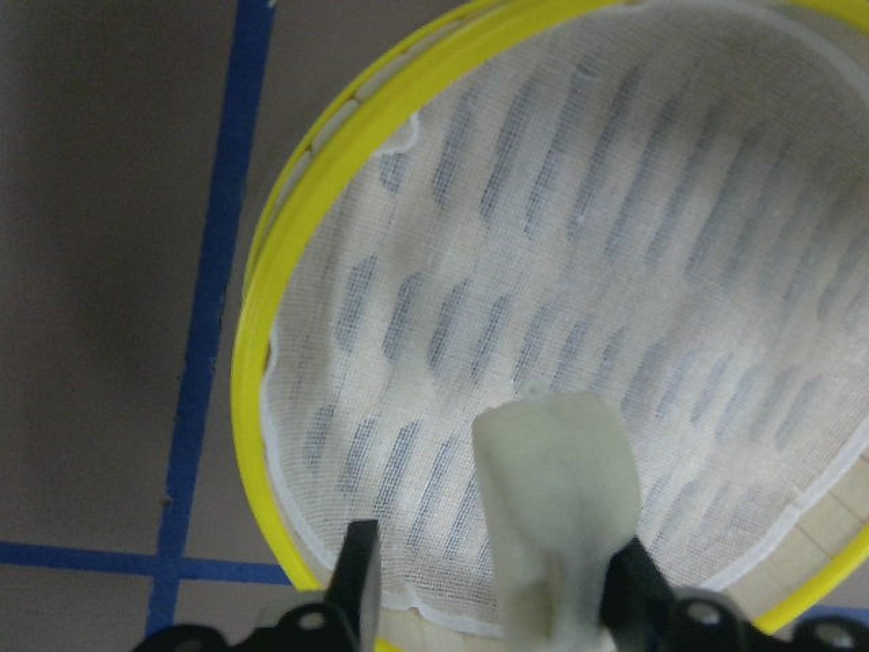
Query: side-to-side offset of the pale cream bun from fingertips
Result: 0.6 inches right
